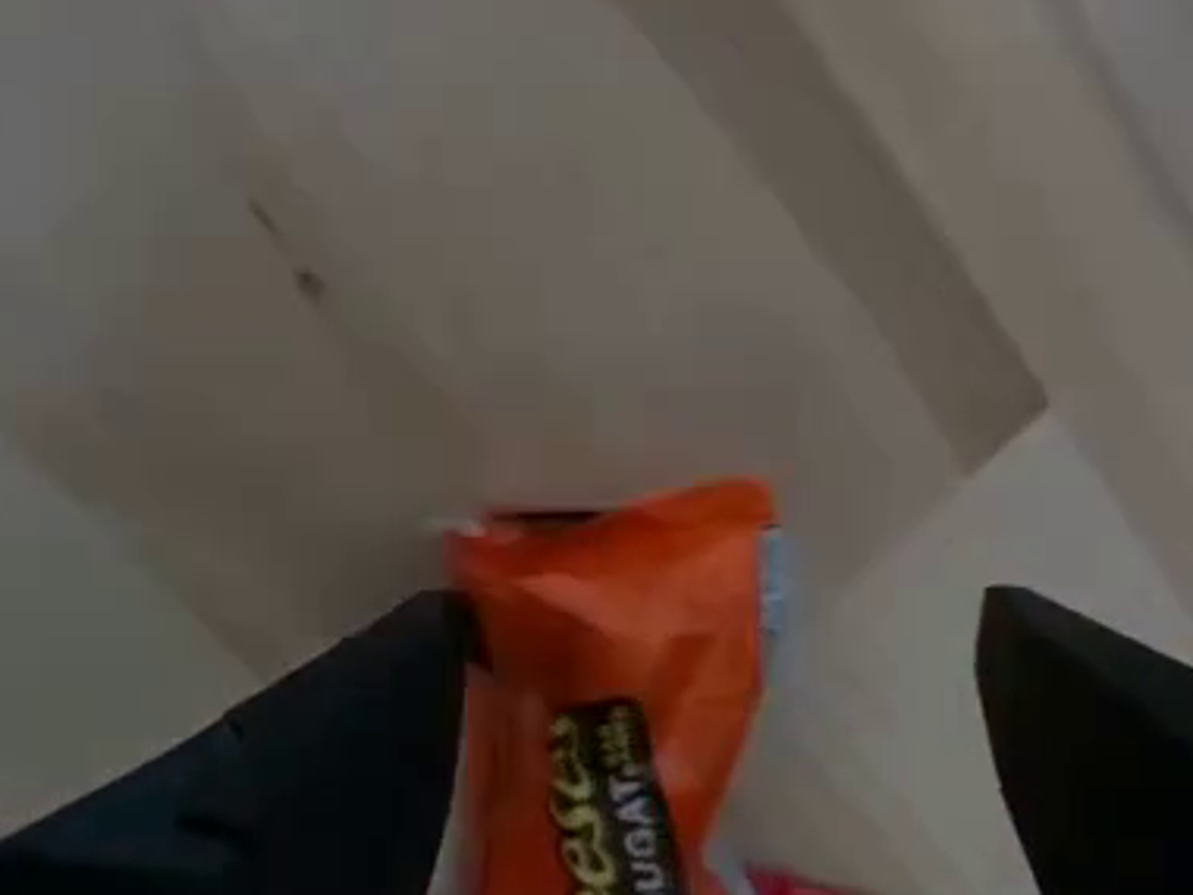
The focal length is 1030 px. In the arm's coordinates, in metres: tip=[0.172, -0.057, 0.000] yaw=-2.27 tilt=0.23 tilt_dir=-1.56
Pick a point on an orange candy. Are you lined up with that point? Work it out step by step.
Orange candy: pixel (500, 733)
Spot straight below the gripper: (703, 628)
Error right in the image ≈ -0.022 m
Error up in the image ≈ -0.009 m
Image right, in the arm's axes = (cos(yaw), sin(yaw)) = (cos(-2.27), sin(-2.27)) = (-0.644, -0.765)
Image up, in the arm's axes = (-sin(yaw), cos(yaw)) = (0.765, -0.644)
Move = error right * image right + error up * image up = -0.022 * (-0.644, -0.765) + (-0.009) * (0.765, -0.644) = (0.007, 0.023) m
New position = tip + move = (0.172, -0.057) + (0.007, 0.023) = (0.179, -0.034) m
Length of the move = sqrt(0.007^2 + 0.023^2) = 0.024 m
Lined up (within 0.02 m)? 0.024 >= 0.02, so no
